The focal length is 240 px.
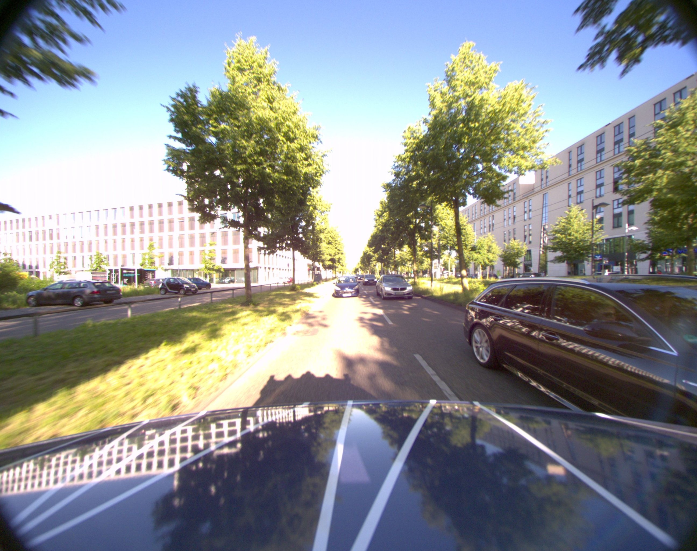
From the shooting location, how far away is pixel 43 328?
875 centimetres

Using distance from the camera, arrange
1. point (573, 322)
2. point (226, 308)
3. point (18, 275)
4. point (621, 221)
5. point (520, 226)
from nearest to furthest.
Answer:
1. point (573, 322)
2. point (226, 308)
3. point (18, 275)
4. point (621, 221)
5. point (520, 226)

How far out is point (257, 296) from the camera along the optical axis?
692 inches

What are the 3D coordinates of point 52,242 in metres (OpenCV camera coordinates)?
(-73.67, -8.97, 60.56)

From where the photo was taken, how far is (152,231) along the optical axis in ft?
171

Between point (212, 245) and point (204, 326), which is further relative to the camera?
point (212, 245)

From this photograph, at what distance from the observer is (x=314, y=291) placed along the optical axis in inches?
895

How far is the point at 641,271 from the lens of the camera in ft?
116

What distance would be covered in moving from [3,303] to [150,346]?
16042 millimetres

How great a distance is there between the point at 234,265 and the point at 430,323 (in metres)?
45.3

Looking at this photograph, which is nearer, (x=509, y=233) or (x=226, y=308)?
(x=226, y=308)

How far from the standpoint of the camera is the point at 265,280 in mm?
48880

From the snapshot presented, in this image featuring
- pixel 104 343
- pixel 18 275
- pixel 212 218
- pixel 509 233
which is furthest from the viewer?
pixel 509 233

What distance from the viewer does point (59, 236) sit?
60.2m

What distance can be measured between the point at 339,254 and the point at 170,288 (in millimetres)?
34437

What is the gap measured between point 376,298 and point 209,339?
11901 mm

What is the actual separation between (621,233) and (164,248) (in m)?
81.4

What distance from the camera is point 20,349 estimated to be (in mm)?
5263

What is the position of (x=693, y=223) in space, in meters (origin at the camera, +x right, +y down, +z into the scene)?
(15.69, -2.47, 11.17)

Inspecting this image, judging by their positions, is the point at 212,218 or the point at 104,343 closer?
the point at 104,343

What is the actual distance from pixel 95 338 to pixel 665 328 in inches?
404

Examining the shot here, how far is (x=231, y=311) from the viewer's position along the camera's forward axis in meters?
10.7

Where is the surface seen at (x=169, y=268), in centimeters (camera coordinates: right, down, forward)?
(-3733, -211, 5075)
